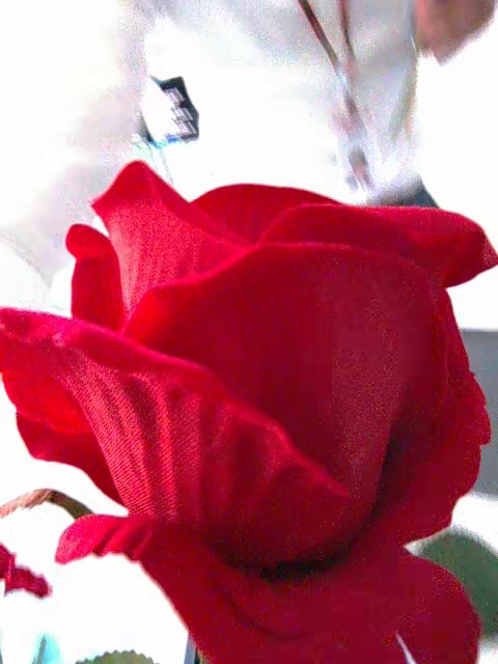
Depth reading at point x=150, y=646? Around 384 millimetres.
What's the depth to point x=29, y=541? Around 523 millimetres.
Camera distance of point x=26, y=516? Around 561 millimetres.
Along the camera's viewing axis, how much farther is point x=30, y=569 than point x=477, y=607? Around 125 millimetres.
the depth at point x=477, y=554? Around 365 millimetres.
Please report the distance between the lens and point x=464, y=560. Around 363 millimetres.
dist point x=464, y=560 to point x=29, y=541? Around 507 millimetres.
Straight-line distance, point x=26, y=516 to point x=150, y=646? Around 281 millimetres.
